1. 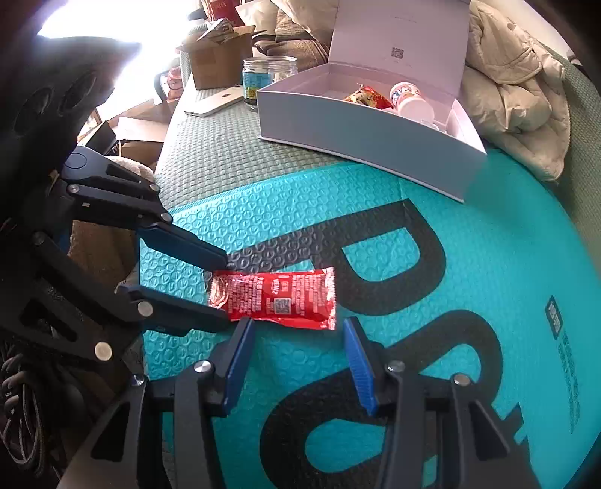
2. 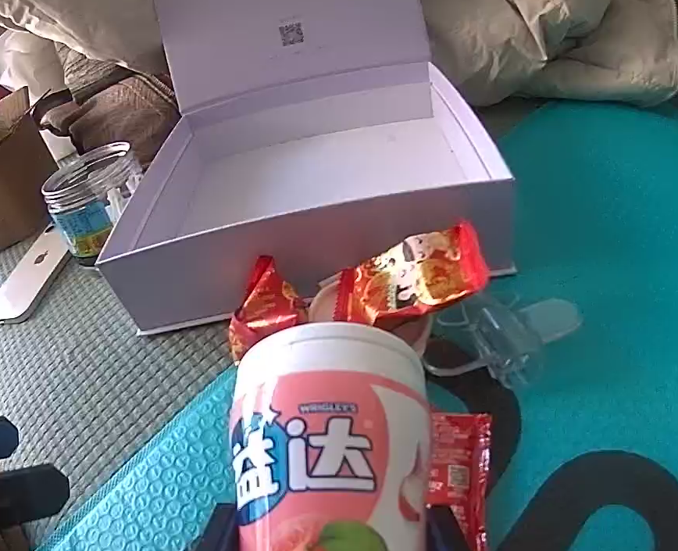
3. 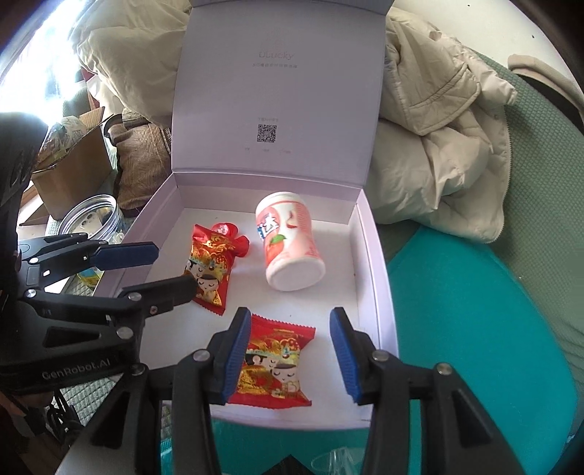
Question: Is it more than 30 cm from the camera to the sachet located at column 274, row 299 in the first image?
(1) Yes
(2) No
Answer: 2

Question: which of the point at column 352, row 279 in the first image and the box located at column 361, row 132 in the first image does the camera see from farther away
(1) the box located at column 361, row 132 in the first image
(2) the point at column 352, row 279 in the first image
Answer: 1

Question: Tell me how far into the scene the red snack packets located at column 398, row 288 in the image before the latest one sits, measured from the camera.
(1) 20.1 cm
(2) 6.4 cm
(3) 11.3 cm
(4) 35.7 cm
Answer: 1

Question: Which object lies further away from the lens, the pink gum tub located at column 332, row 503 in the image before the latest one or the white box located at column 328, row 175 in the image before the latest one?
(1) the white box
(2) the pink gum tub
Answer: 1

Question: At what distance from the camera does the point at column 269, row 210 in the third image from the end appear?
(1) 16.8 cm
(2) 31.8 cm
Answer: 1

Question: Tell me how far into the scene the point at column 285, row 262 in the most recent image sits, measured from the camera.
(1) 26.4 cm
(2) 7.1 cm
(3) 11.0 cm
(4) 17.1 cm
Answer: 4

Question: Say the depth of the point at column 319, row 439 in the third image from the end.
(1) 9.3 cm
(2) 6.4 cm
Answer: 1

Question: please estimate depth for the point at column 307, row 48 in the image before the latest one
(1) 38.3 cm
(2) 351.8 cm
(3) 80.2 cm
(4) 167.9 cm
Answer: 1

